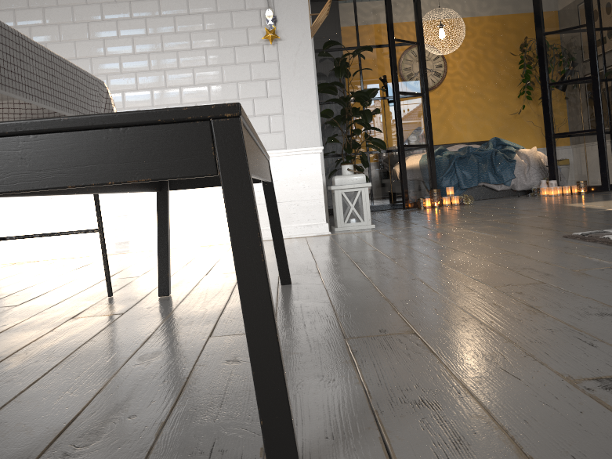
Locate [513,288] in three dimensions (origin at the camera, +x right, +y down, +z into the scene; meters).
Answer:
(0.59, 0.17, 1.99)

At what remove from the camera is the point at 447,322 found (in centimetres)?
162

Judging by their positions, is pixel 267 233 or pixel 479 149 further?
pixel 479 149

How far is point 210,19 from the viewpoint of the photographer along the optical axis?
457cm

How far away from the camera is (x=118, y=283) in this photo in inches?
116

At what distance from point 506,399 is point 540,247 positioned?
6.50 feet

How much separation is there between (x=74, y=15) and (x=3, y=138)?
4.06 meters

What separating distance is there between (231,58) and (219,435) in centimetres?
387

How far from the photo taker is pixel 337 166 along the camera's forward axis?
747 centimetres

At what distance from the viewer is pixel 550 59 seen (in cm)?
738

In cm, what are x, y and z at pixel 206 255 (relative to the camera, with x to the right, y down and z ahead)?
(-55, 14, 391)

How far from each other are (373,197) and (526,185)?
6.02 ft

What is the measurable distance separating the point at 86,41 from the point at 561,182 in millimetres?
5196

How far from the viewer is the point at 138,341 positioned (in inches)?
67.8

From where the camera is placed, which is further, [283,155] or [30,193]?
[283,155]

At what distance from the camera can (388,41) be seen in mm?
6956

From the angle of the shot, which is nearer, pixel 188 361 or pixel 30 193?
pixel 30 193

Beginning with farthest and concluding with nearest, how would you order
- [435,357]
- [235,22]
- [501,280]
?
1. [235,22]
2. [501,280]
3. [435,357]

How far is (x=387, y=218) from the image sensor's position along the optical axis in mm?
5900

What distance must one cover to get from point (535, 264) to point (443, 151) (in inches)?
241

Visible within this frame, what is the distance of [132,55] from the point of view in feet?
15.0

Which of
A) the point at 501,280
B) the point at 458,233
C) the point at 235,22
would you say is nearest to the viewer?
the point at 501,280

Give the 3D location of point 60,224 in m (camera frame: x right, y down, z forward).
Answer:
(-1.63, -0.04, 4.65)
